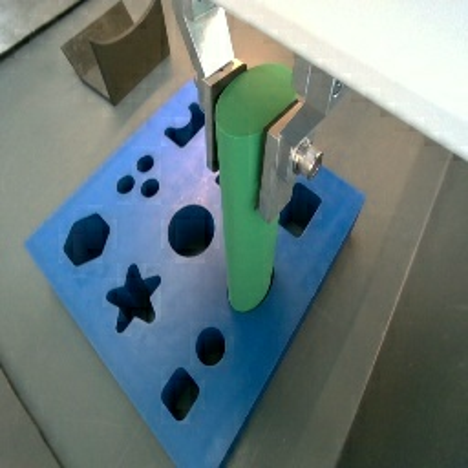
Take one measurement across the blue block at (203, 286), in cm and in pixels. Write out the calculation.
Real size ≈ 22.9 cm
Endpoints: (68, 201), (289, 340)
Apparent size = sqrt((289 - 68)^2 + (340 - 201)^2) = 261 px
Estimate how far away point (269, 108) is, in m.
0.123
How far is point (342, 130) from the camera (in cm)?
36.9
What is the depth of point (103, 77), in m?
0.387
